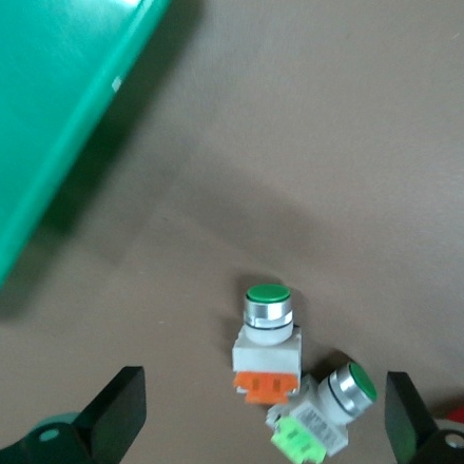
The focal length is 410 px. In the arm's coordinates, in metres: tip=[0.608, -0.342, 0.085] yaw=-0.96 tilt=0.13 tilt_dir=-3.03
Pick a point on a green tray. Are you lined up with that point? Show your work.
Green tray: at (43, 56)
Going straight down, the gripper lands at: (280, 329)
Gap right in the image ≈ -0.128 m
Gap up in the image ≈ 0.152 m
Image right, in the arm's axes = (cos(yaw), sin(yaw)) = (cos(-0.96), sin(-0.96)) = (0.574, -0.819)
Image up, in the arm's axes = (-sin(yaw), cos(yaw)) = (0.819, 0.574)
Move = gap right × image right + gap up × image up = -0.128 × (0.574, -0.819) + 0.152 × (0.819, 0.574) = (0.051, 0.192) m
Target = tip + move = (0.608, -0.342) + (0.051, 0.192) = (0.659, -0.150) m
Distance to move = √(0.051² + 0.192²) = 0.199 m
Lined up (within 0.02 m)? 0.199 ≥ 0.02, so no
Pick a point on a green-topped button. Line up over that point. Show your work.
Green-topped button: at (266, 293)
Going straight down, the gripper lands at: (280, 329)
Gap right in the image ≈ -0.008 m
Gap up in the image ≈ 0.019 m
Image right, in the arm's axes = (cos(yaw), sin(yaw)) = (cos(-0.96), sin(-0.96)) = (0.574, -0.819)
Image up, in the arm's axes = (-sin(yaw), cos(yaw)) = (0.819, 0.574)
Move = gap right × image right + gap up × image up = -0.008 × (0.574, -0.819) + 0.019 × (0.819, 0.574) = (0.011, 0.017) m
Target = tip + move = (0.608, -0.342) + (0.011, 0.017) = (0.619, -0.325) m
Distance to move = √(0.011² + 0.017²) = 0.02025 m
Lined up already (within 0.02 m)? 0.02025 ≥ 0.02, so no
